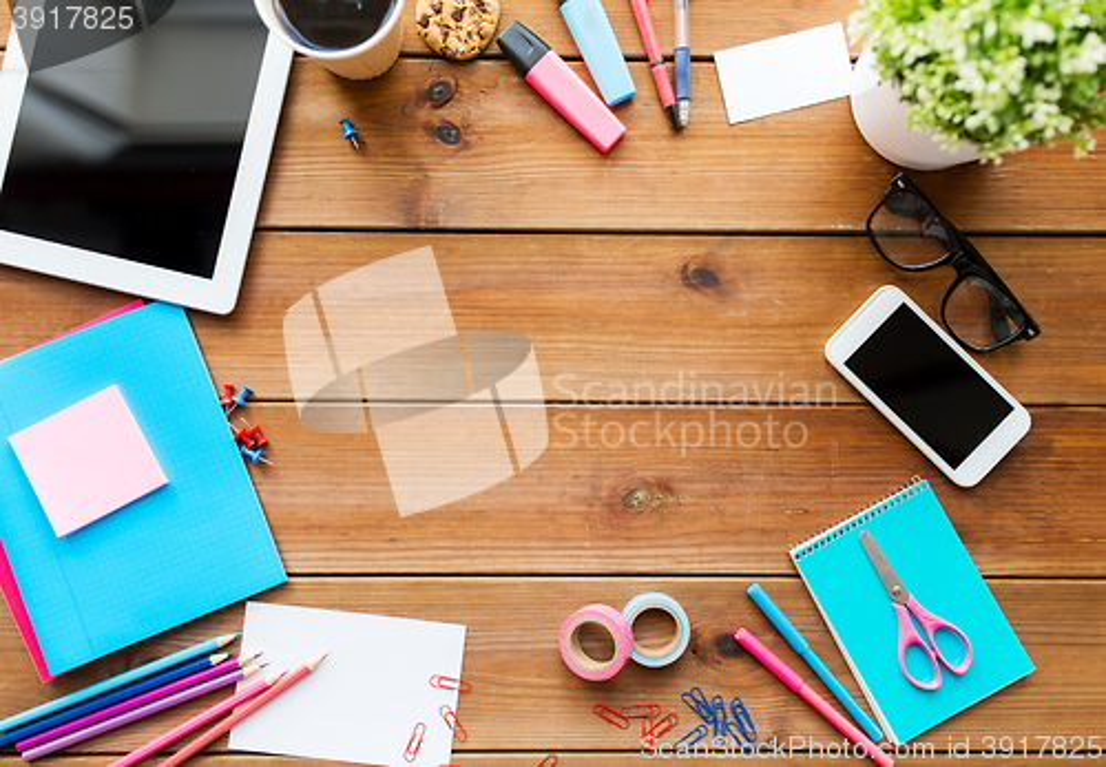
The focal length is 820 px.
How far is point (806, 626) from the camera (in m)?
0.533
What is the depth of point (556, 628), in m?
0.531
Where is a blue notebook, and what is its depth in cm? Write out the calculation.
Position in the image: (930, 586)
Endpoints: (854, 516), (965, 708)
Apparent size = sqrt((965 - 854)^2 + (708 - 516)^2) = 222 px
Physical size: about 14.3 cm
Distance from the camera = focal length * physical size / apparent size = 820 * 14.3 / 222 = 52.8 cm
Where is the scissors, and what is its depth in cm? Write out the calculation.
Position in the image: (919, 615)
Endpoints: (863, 531), (958, 675)
Apparent size = sqrt((958 - 863)^2 + (675 - 531)^2) = 173 px
Physical size: about 11.0 cm
Distance from the camera = focal length * physical size / apparent size = 820 * 11.0 / 173 = 52.1 cm
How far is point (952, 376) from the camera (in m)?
0.522
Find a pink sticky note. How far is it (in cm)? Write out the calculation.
Position in the image: (87, 460)
Endpoints: (32, 485), (144, 438)
Apparent size = sqrt((144 - 32)^2 + (485 - 438)^2) = 121 px
Physical size: about 7.6 cm
Distance from the camera = focal length * physical size / apparent size = 820 * 7.6 / 121 = 51.5 cm
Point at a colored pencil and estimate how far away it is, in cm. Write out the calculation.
Position in the image: (133, 704)
Endpoints: (16, 746), (253, 657)
Apparent size = sqrt((253 - 16)^2 + (746 - 657)^2) = 253 px
Physical size: about 15.9 cm
Distance from the camera = focal length * physical size / apparent size = 820 * 15.9 / 253 = 51.5 cm
